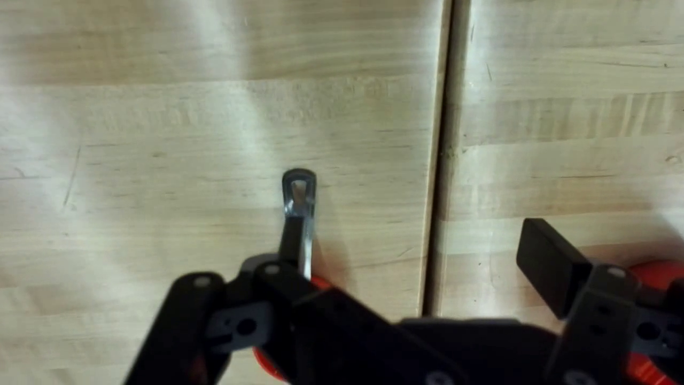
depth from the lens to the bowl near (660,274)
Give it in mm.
roughly 262mm
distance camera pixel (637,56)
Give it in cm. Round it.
roughly 22cm
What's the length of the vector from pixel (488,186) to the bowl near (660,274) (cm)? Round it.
roughly 13cm
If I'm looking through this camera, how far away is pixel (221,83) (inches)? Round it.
roughly 8in
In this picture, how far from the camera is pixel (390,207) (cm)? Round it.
roughly 25cm
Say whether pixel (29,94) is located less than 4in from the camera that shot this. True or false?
false
